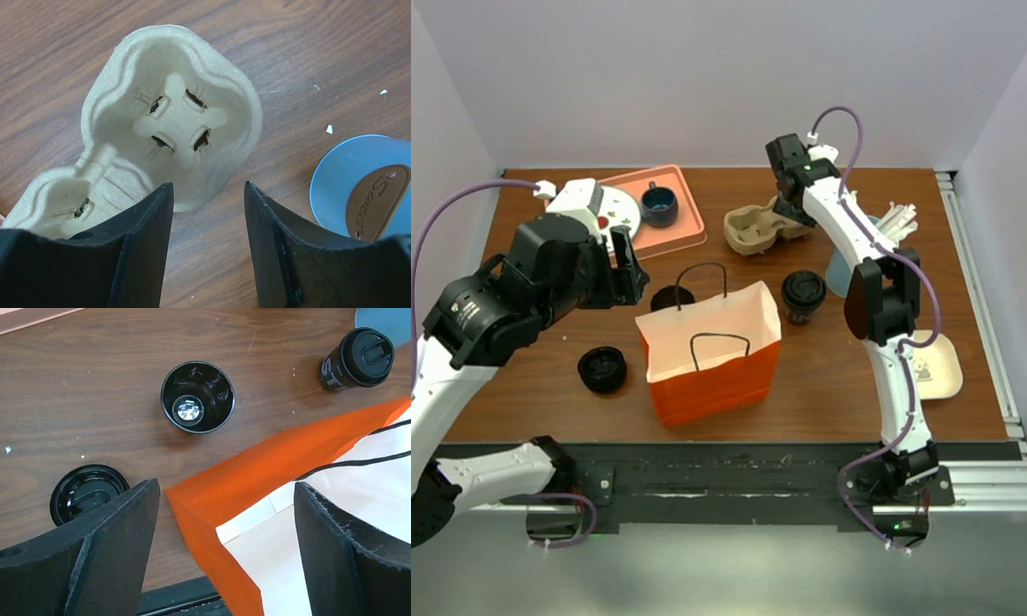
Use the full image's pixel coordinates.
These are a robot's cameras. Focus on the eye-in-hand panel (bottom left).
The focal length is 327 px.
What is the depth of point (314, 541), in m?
0.11
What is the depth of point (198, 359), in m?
0.50
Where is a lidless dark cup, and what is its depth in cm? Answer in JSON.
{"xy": [197, 397], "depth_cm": 47.7}
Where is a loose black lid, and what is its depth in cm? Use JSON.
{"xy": [88, 492], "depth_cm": 40.5}
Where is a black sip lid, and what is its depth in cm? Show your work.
Position in the image: (357, 358)
Edge pixels: (356, 329), (382, 382)
Size in the image = √((382 − 356)² + (382 − 329)²) = 59 px
True size ≈ 8.5 cm
Distance = focal length × true size ÷ size in the image = 327 × 8.5 ÷ 59 = 47.1 cm
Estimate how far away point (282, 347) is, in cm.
54.5
